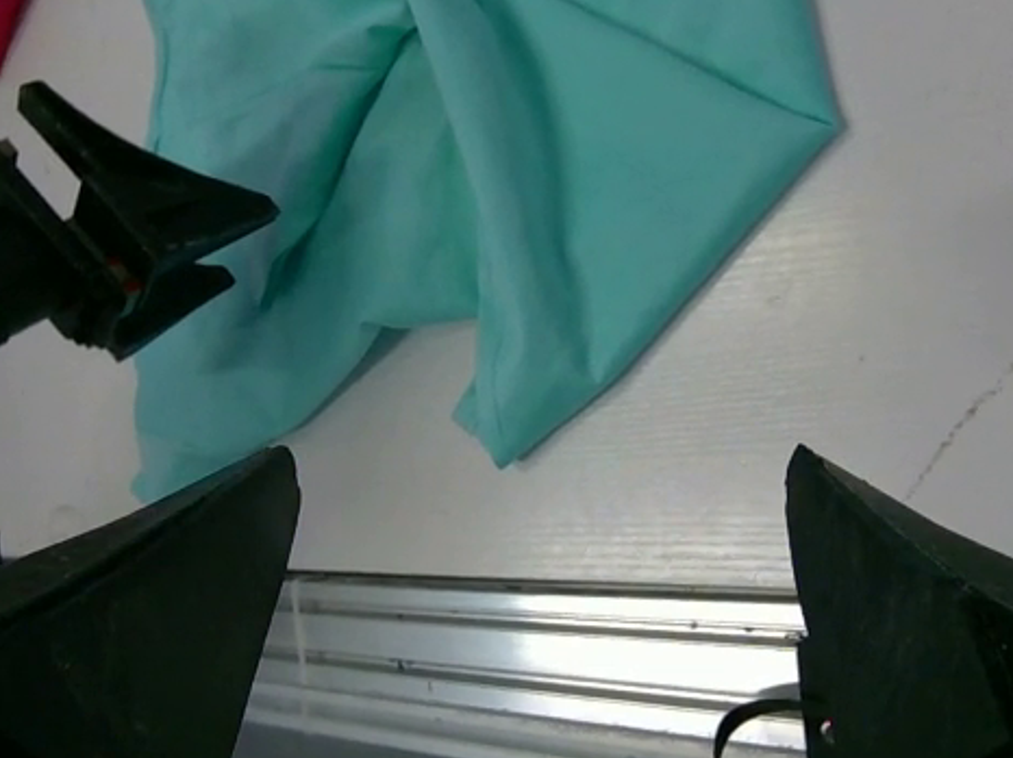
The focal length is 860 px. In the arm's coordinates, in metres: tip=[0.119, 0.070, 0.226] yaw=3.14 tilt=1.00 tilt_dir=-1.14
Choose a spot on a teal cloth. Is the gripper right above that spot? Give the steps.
Teal cloth: at (522, 129)
Spot straight below the gripper: (872, 407)
Offset right in the image ≈ -0.162 m
Offset up in the image ≈ 0.130 m
Image right, in the arm's axes = (cos(yaw), sin(yaw)) = (cos(3.14), sin(3.14)) = (-1.000, 0.002)
Image up, in the arm's axes = (-sin(yaw), cos(yaw)) = (-0.002, -1.000)
Move = offset right · image right + offset up · image up = -0.162 · (-1.000, 0.002) + 0.130 · (-0.002, -1.000) = (0.162, -0.130) m
New position = tip + move = (0.119, 0.070) + (0.162, -0.130) = (0.281, -0.060) m
Distance to move = √(0.162² + (-0.130)²) = 0.208 m
Lined up (within 0.02 m)? 0.208 ≥ 0.02, so no
